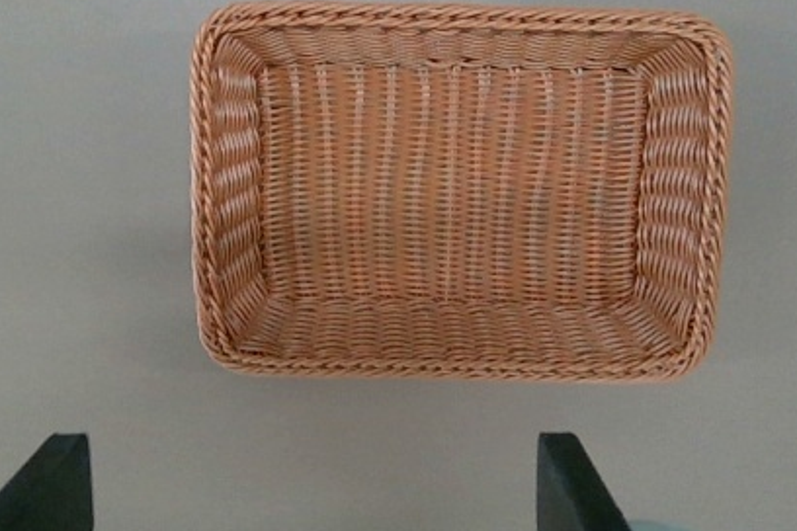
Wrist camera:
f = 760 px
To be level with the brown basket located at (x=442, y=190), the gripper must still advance 38 centimetres.
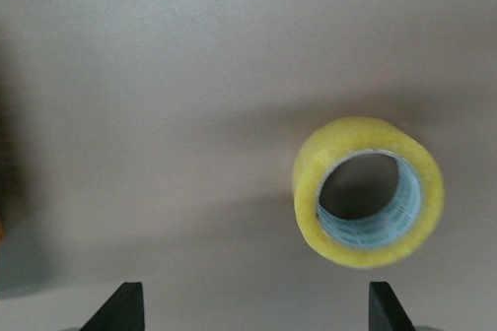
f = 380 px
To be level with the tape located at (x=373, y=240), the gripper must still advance 13 centimetres.
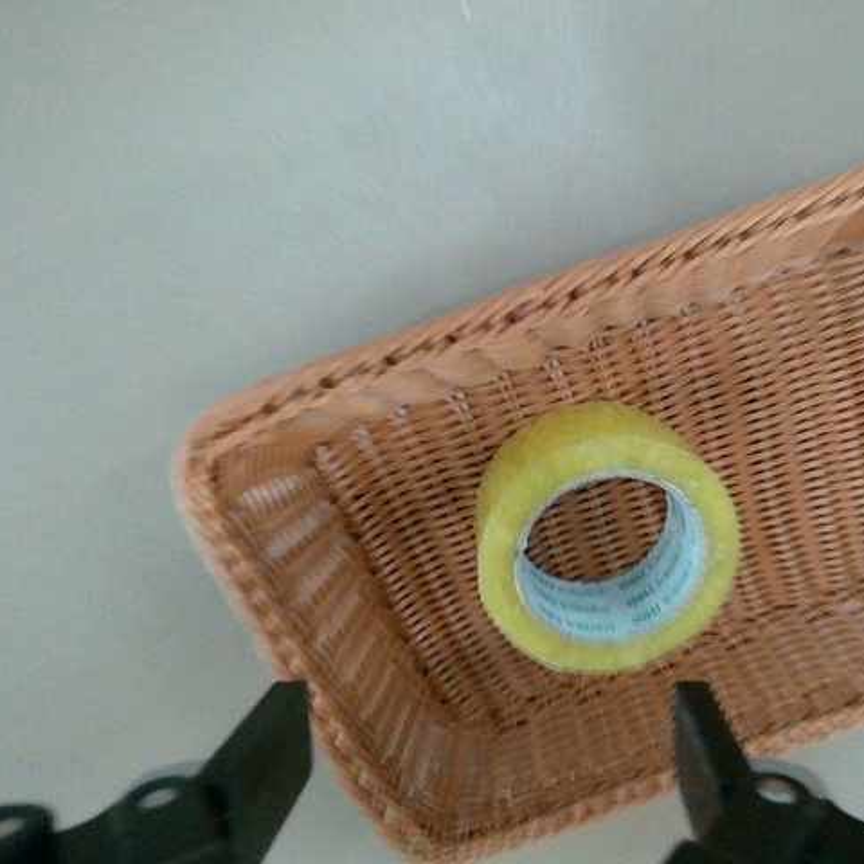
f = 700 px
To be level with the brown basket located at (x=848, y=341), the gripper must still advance 17 centimetres.
